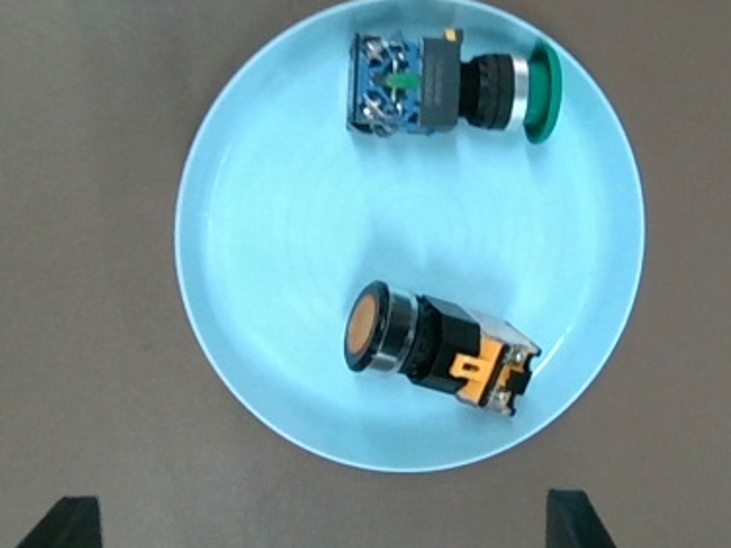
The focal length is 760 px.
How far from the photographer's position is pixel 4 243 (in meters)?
0.282

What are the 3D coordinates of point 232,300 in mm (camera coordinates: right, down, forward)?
(-52, 10, 295)

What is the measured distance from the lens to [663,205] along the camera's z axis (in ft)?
1.053

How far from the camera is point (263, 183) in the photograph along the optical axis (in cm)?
29.2

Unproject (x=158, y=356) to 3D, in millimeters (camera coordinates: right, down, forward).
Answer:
(-80, 32, 296)

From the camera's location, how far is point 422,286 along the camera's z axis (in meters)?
0.307

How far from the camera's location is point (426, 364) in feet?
0.904

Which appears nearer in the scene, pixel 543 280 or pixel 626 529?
pixel 543 280

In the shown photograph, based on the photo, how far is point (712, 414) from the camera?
0.337m

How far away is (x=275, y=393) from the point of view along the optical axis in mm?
297

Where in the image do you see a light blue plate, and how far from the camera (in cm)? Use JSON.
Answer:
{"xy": [290, 234], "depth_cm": 29.6}

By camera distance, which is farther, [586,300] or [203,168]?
[586,300]

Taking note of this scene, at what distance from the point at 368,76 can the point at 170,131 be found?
0.262 ft

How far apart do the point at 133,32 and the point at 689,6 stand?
23.0 centimetres

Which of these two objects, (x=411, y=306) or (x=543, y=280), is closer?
(x=411, y=306)

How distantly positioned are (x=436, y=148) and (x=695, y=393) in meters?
0.160

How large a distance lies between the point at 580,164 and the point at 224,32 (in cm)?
15.3

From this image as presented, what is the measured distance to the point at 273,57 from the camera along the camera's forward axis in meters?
0.273

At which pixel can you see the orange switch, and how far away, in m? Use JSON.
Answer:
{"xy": [440, 350], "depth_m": 0.272}
